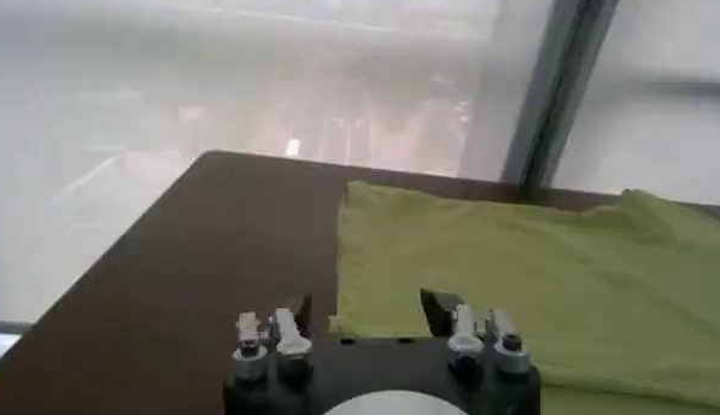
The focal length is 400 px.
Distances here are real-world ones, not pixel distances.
### What's the distance between pixel (701, 252) and pixel (678, 48)? A rough figure will do.
Approximately 41 cm

### Could you check which is nearer to the camera, pixel (678, 48) or pixel (387, 272)?
Pixel (387, 272)

### Tell me how far into the scene pixel (384, 208) sits, measured from the camera. A rough figure will do.
Approximately 48 cm

### Which lies at a shorter distance from the camera: pixel (351, 109) or pixel (363, 181)?
Pixel (363, 181)

### Pixel (701, 252) — depth? A rough figure will do.
Approximately 47 cm

### I want to know how far pixel (677, 241) is from the camera. A rough figure will do.
Approximately 48 cm

